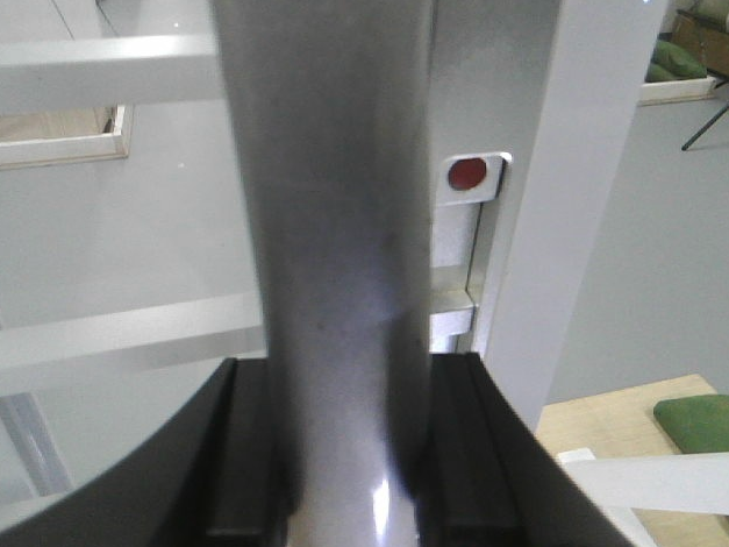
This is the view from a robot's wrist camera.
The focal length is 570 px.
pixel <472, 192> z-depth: 23.5 centimetres
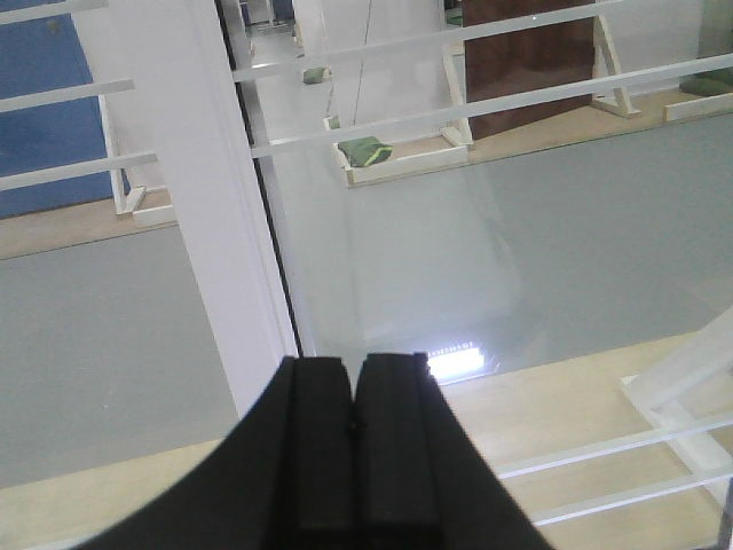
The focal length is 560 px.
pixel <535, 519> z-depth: 87.8 centimetres
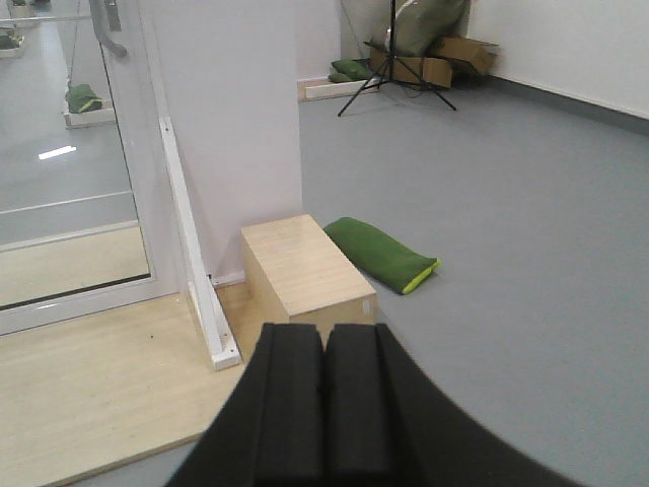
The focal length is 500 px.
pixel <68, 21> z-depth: 124.4 centimetres
